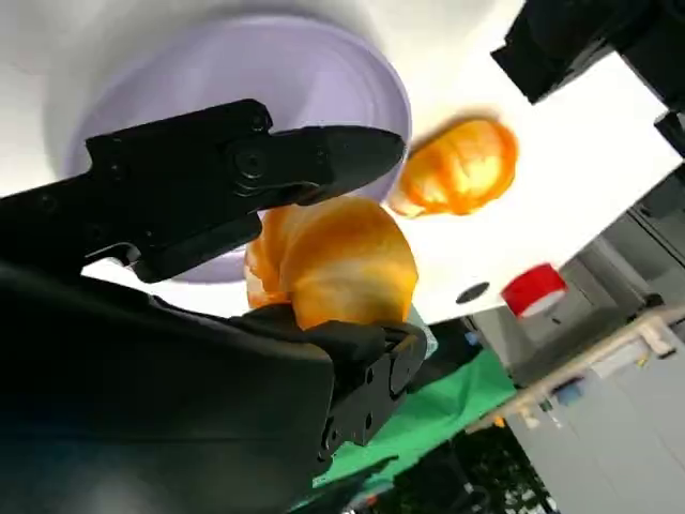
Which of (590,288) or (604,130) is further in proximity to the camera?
(590,288)

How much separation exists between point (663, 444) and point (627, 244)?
945 mm

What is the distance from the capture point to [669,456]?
6.183 feet

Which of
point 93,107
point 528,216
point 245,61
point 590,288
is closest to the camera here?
point 93,107

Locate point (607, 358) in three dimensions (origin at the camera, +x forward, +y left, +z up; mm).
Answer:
(1986, -1264, -467)

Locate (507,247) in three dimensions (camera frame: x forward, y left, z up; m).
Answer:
(0.555, -0.218, 0.017)

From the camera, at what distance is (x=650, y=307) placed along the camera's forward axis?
5.727ft

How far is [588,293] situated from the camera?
188.3 centimetres

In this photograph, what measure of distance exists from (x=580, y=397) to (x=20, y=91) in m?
2.58

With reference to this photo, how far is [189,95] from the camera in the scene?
0.669 ft

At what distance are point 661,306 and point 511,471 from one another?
8.796ft

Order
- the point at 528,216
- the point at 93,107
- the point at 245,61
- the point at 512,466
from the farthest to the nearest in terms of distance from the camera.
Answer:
1. the point at 512,466
2. the point at 528,216
3. the point at 245,61
4. the point at 93,107

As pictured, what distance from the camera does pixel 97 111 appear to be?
174 millimetres

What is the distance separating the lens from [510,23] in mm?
258

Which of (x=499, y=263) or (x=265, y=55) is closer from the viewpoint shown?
(x=265, y=55)

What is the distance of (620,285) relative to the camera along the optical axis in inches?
73.25

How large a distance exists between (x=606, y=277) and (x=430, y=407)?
139.3cm

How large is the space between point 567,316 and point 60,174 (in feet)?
6.96

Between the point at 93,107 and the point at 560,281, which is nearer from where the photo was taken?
the point at 93,107

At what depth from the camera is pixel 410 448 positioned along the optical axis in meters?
1.06

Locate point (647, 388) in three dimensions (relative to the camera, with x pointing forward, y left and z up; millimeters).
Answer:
(1923, -1409, -592)

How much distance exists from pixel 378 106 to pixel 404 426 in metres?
0.81

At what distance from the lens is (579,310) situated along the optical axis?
74.97 inches
